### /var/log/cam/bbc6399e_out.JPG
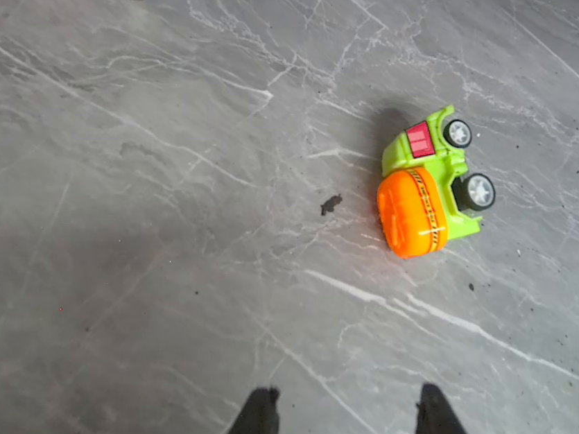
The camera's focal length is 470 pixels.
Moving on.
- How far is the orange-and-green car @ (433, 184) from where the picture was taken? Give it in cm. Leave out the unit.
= 16.4
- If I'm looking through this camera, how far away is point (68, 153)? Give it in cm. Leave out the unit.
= 16.3
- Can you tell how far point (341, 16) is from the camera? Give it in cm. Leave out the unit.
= 20.3
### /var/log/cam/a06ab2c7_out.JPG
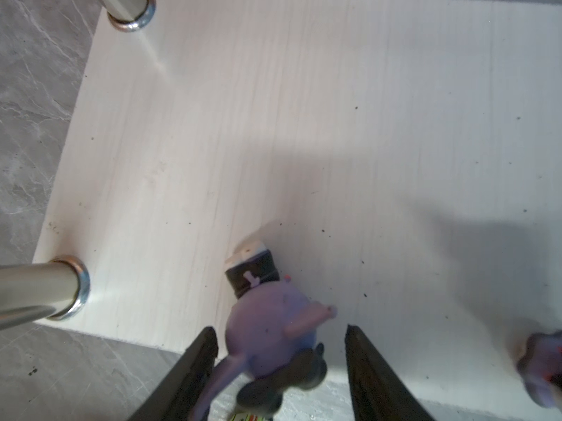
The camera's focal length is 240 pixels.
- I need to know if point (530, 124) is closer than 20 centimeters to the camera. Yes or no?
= yes
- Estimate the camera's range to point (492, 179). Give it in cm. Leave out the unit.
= 11.8
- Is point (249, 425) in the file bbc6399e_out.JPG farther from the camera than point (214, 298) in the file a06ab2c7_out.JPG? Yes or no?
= no
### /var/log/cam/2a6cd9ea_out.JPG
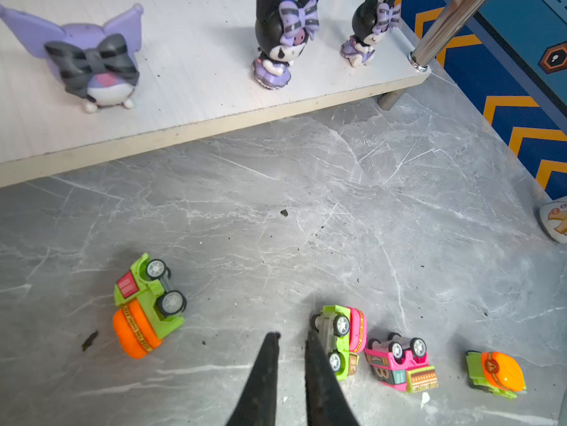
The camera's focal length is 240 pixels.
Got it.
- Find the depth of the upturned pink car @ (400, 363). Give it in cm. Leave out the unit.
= 18.1
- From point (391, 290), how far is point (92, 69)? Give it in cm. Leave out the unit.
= 26.4
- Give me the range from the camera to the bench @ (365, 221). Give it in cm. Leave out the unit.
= 25.6
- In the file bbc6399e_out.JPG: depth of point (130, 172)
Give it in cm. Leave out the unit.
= 16.6
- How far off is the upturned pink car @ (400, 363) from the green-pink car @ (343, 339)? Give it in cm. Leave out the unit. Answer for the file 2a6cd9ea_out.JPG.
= 5.1
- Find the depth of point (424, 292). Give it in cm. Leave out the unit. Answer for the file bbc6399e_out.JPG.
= 18.2
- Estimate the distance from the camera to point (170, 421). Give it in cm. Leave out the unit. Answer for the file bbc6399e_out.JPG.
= 15.3
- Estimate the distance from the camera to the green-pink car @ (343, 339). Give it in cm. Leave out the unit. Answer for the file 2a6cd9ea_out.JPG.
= 17.4
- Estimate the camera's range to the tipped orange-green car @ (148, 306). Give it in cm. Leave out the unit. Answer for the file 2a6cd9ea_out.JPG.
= 14.5
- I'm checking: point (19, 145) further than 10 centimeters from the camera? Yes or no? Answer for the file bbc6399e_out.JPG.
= yes
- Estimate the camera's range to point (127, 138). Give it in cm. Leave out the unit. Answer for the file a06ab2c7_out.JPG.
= 13.4
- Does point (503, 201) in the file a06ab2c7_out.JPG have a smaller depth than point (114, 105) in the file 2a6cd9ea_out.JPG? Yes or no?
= yes
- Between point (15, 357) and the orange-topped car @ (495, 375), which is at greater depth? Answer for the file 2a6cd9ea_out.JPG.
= orange-topped car @ (495, 375)
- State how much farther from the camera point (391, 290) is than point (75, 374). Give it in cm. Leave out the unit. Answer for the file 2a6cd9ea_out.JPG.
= 9.1
